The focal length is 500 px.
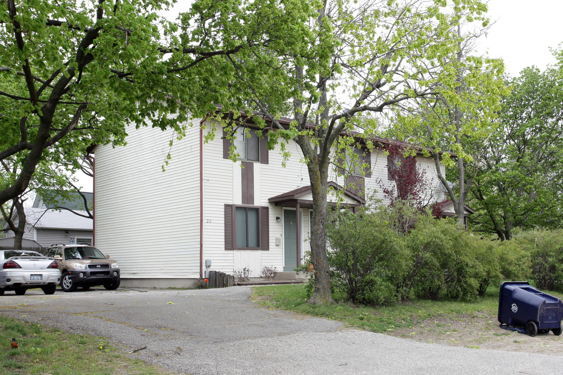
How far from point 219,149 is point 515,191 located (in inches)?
807

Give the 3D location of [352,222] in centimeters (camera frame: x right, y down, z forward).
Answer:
(162, 80, 1144)

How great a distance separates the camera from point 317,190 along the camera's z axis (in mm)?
11820

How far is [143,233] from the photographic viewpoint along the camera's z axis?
2069 centimetres

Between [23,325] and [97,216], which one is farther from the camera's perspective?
[97,216]

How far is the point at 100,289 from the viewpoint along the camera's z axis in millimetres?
19031

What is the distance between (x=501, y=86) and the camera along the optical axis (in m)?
10.5

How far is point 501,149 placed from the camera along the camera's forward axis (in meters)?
30.8

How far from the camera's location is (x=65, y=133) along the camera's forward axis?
9531 mm

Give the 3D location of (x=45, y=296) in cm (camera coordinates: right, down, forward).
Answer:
(-669, 308, 1412)

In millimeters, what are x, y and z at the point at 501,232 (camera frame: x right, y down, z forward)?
(13946, 2822, 31531)

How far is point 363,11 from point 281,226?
9828 millimetres

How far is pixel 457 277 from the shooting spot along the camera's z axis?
12.8 m

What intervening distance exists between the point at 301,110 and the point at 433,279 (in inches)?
210

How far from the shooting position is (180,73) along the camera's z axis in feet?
29.7

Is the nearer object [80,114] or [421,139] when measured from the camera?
[80,114]

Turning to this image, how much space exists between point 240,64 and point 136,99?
6.93 feet

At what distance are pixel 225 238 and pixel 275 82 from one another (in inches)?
378

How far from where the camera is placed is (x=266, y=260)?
62.5ft

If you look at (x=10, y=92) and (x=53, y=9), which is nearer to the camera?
(x=53, y=9)

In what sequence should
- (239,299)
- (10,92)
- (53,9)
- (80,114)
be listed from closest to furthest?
(53,9) < (80,114) < (239,299) < (10,92)

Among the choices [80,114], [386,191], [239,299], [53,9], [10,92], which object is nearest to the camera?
[53,9]

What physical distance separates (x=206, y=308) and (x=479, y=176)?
24.2m
